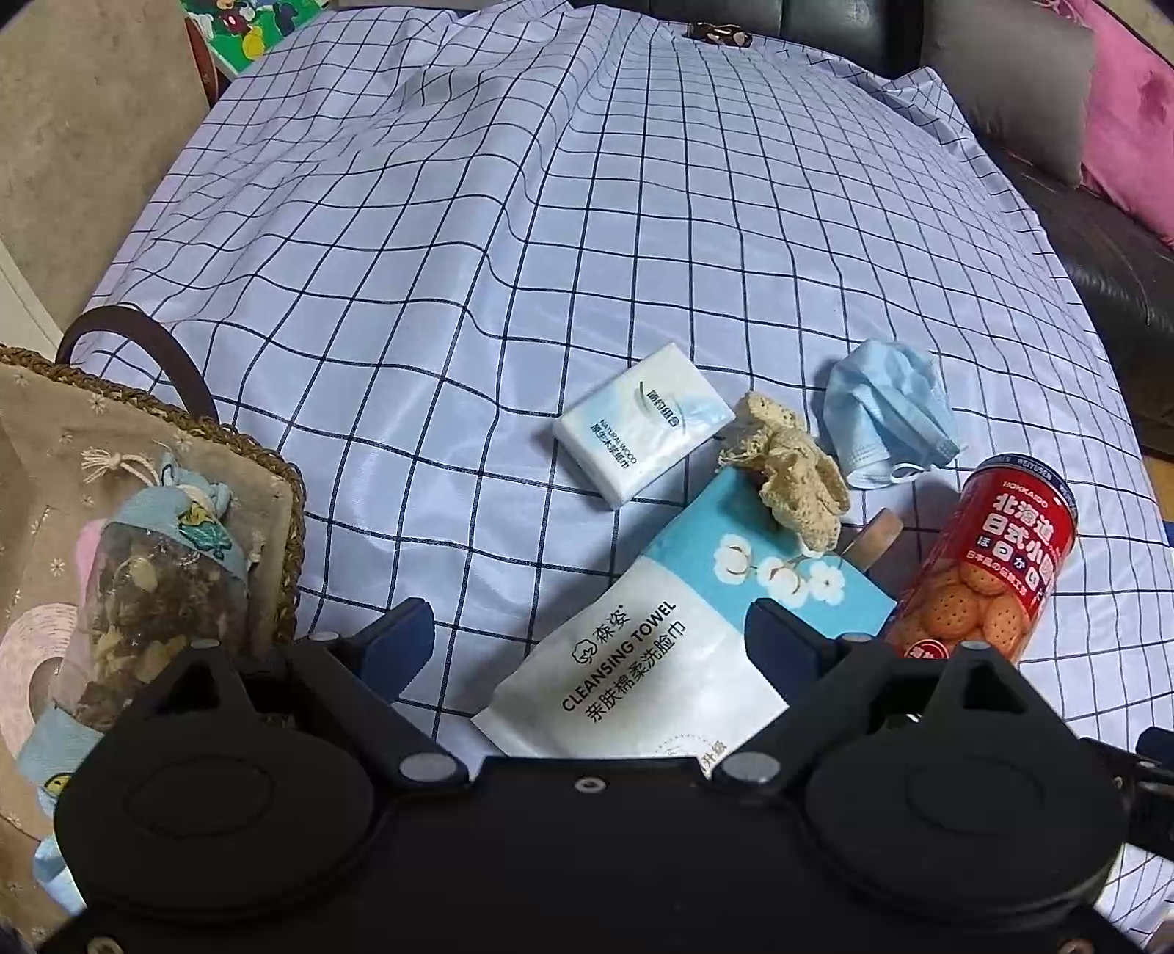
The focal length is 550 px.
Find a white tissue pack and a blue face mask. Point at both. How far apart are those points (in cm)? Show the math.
White tissue pack: pixel (643, 423), depth ≈ 25.3 cm
Blue face mask: pixel (888, 412), depth ≈ 26.2 cm
Offset in the image plane ≈ 13.6 cm
Depth offset = 26.2 − 25.3 = 0.9 cm
Distance = √(offset in the image plane² + depth offset²) = √(13.6² + 0.9²) = 13.6 cm
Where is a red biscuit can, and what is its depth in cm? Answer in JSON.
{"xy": [991, 558], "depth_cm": 19.2}
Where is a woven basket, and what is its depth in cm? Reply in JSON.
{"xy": [287, 485], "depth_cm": 17.2}
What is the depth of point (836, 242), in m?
0.34
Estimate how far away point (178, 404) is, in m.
0.22
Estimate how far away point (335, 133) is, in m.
0.38
